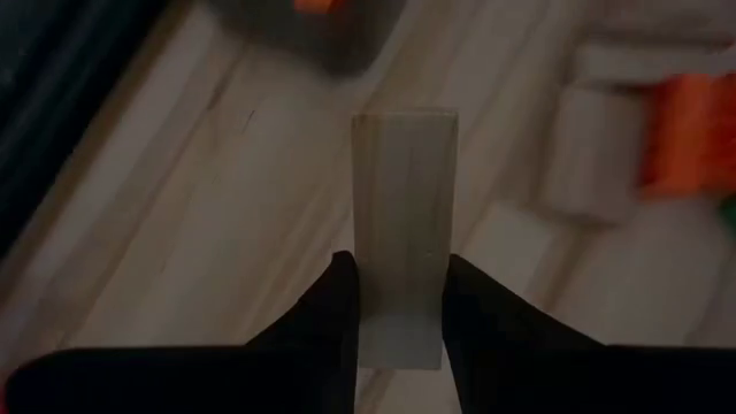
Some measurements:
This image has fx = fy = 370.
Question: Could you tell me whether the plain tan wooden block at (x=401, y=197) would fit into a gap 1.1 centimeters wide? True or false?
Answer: false

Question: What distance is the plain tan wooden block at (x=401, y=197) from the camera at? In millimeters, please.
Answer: ~91 millimeters

